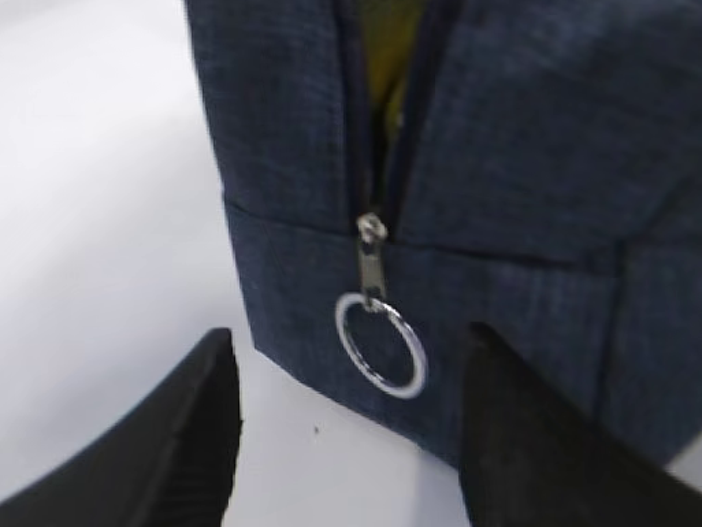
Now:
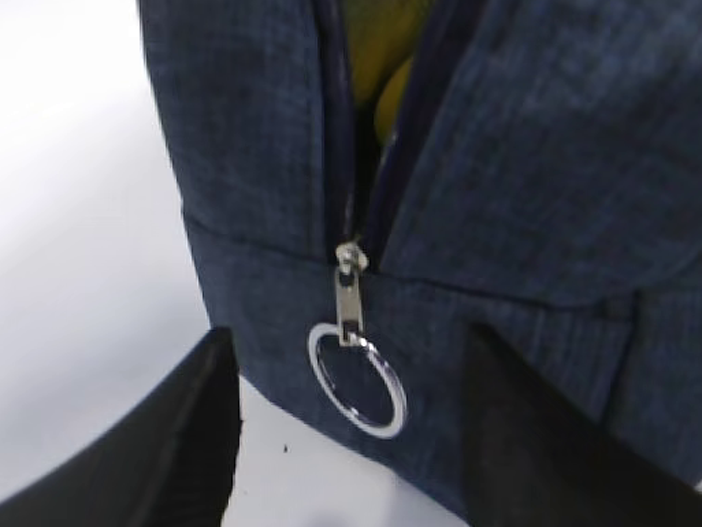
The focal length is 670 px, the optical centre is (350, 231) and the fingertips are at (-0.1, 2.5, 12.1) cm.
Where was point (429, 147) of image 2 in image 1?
[431, 114]
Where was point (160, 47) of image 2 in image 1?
[205, 46]
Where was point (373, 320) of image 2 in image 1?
[393, 288]
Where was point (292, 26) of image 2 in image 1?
[314, 23]
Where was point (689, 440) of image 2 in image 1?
[679, 393]
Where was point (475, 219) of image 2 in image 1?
[473, 179]
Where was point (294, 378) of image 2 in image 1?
[323, 354]
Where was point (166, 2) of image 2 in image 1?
[210, 8]
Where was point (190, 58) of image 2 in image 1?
[231, 55]
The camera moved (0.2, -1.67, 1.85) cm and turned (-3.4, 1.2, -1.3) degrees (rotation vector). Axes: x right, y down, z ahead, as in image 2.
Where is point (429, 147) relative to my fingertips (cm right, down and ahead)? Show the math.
In image 1: (431, 114)
Lens distortion: small
With the camera's turn undone = (431, 114) rotated by (3.4, -1.2, 1.3) degrees = (421, 75)
Parallax in y = 75 - 147 = -72 px
Pixels from centre = 75 - 231 = -156 px
Depth = (focal length * move down - pixels from centre * move ahead) / parallax = (670 * (-1.67) - (-156) * 1.85) / (-72) = (-1118.9 - (-288.6)) / (-72) = -830.3 / (-72) = 11.5 cm
Right of the camera = (x - centre x) * depth / focal length = (429 - 350) * 11.5 / 670 = 1.4 cm
Down from the camera = (y - centre y) * depth / focal length = (147 - 231) * 11.5 / 670 = -1.4 cm
From the fingertips = (right, down, depth) - fingertips = (1.4, -1.4, 11.5) - (-0.1, 2.5, 12.1) = (1.5, -3.9, -0.6) cm
Is that point where the fingertips would close? no
